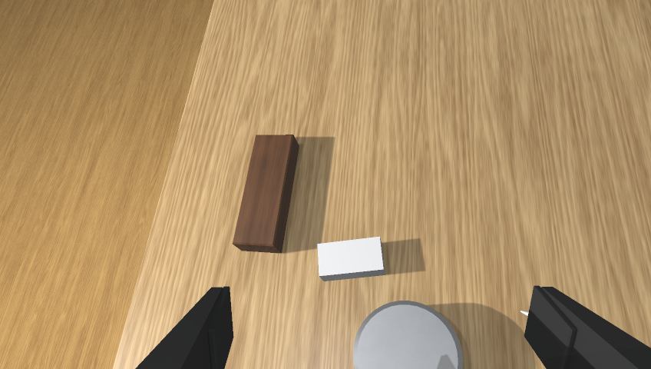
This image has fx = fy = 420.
I'm trying to aim at the can near x=406, y=339 — tell me the sideways and up/down shift. Reply in plain English.
Answer: Getting the TCP in line with the can near x=406, y=339 takes 5.1 centimetres to the right and 15.3 centimetres down.
I'm trying to aim at point x=124, y=330 — tell me the sideways and up/down shift. Reply in plain English.
Answer: Getting the TCP in line with point x=124, y=330 takes 21.2 centimetres to the left and 20.5 centimetres down.
I'm trying to aim at point x=325, y=54 — tell me the sideways and up/down shift. Reply in plain English.
Answer: Getting the TCP in line with point x=325, y=54 takes 0.9 centimetres to the left and 5.1 centimetres up.
Would the hand remain short of point x=325, y=54 following a 85 centimetres forward move along its axis? True or false?
Answer: False
Which of the block near x=351, y=259 and the block near x=267, y=194 is closer to the fingertips? Reply in plain English.
Answer: Of the block near x=351, y=259 and the block near x=267, y=194, the fingertips are closer to the block near x=351, y=259.
Along the approach direction, how far must the gripper still advance to reach point x=641, y=300? Reply in plain English.
Answer: The along-axis distance from the fingertips to point x=641, y=300 works out to 19.1 centimetres.
